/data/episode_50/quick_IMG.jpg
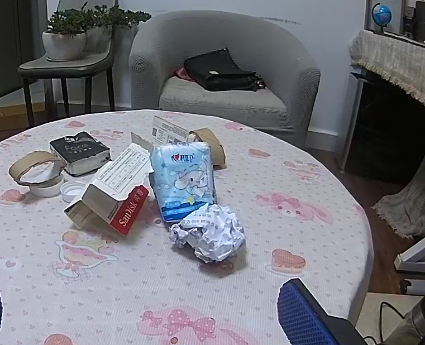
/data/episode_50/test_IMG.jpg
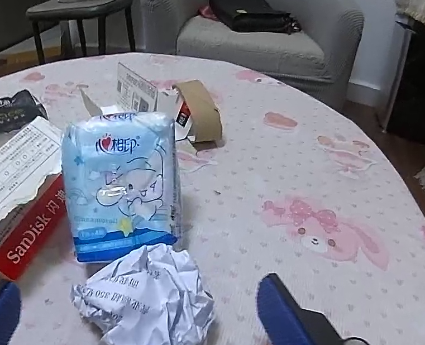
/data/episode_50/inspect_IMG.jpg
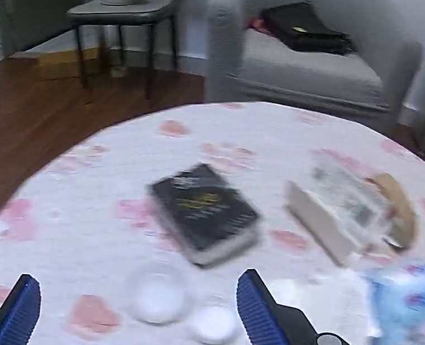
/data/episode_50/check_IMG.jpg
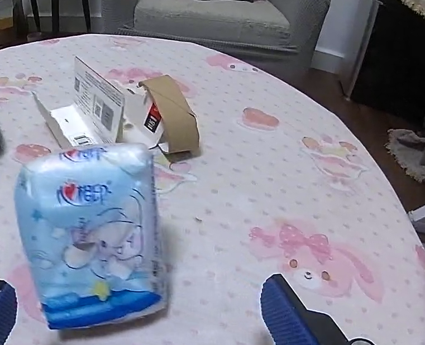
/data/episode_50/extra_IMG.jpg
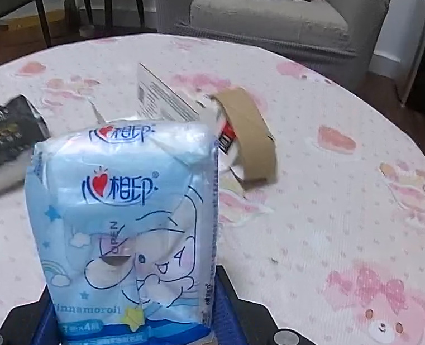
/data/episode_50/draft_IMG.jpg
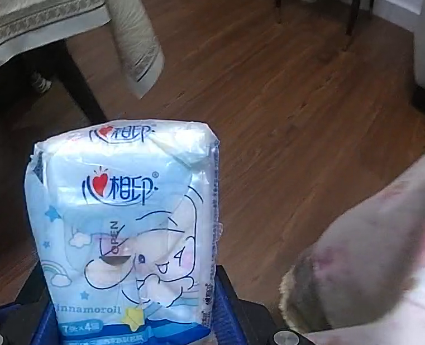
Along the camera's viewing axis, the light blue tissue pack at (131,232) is 9.1 cm out.
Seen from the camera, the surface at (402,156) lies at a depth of 84.6 cm.
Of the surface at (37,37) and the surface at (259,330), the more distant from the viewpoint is the surface at (37,37).
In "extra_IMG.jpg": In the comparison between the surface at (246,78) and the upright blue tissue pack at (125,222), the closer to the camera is the upright blue tissue pack at (125,222).
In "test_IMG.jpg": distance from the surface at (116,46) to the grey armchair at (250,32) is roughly 93.3 cm
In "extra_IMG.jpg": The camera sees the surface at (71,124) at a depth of 23.6 cm.
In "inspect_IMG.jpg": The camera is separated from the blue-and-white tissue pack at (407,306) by 14.9 cm.
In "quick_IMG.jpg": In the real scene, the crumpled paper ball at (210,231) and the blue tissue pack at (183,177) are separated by 7.0 cm, point to point.
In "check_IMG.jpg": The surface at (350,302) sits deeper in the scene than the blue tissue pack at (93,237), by 4.0 cm.
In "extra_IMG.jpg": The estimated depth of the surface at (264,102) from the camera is 27.2 cm.
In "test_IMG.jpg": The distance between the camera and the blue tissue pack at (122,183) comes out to 16.0 cm.
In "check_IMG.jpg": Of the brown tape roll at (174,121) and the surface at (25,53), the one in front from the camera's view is the brown tape roll at (174,121).
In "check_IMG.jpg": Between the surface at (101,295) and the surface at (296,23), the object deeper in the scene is the surface at (296,23).
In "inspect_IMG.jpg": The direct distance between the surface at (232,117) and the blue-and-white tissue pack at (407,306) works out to 27.7 cm.
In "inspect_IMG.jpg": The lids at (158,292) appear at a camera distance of 20.4 cm.
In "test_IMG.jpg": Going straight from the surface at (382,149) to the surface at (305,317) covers 141.1 cm.
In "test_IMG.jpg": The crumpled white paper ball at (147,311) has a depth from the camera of 11.6 cm.
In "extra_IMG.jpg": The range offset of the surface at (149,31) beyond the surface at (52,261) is 152.0 cm.
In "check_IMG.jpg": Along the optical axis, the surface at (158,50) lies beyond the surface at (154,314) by 20.0 cm.
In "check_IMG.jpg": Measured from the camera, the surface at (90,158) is 12.9 cm away.
